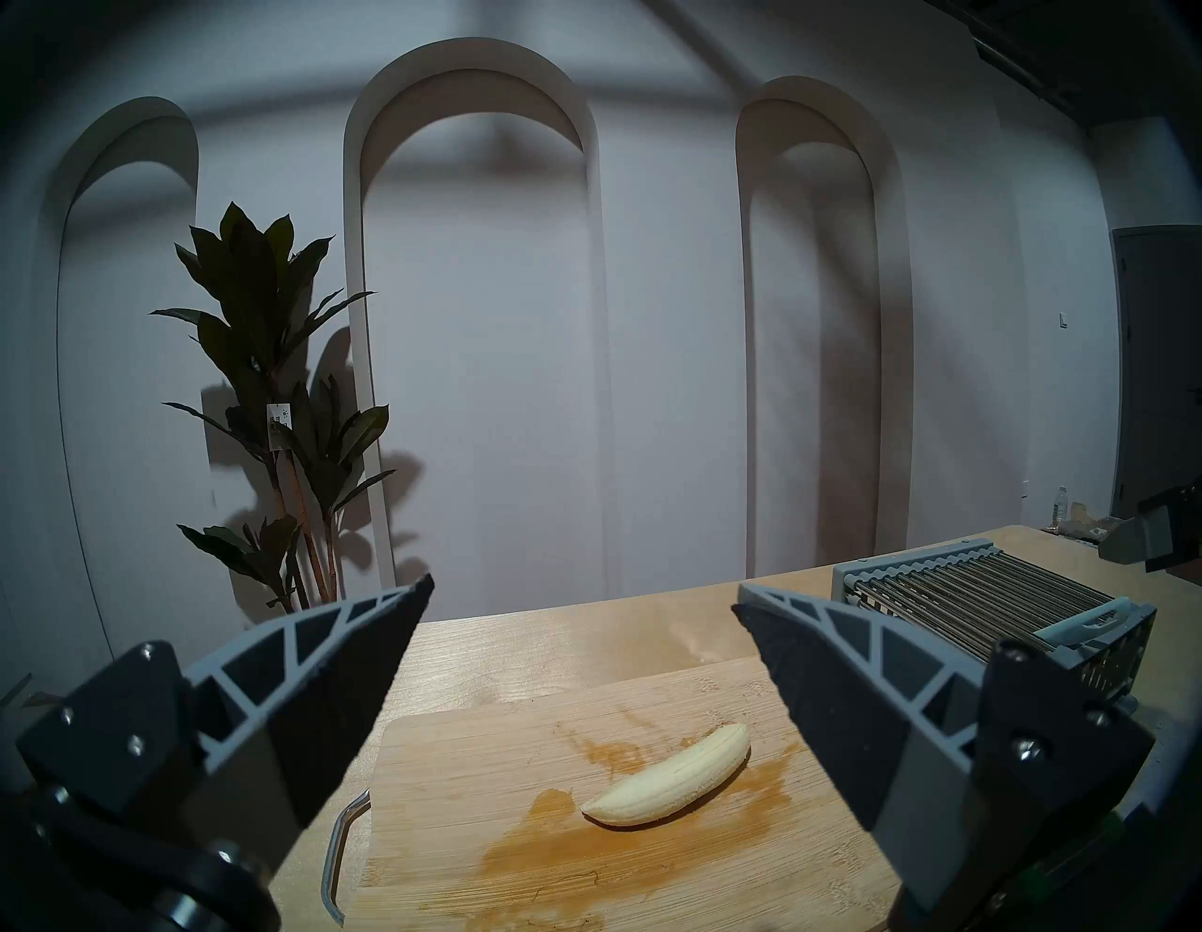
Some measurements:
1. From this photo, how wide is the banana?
32 mm.
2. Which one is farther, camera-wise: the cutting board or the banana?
The cutting board.
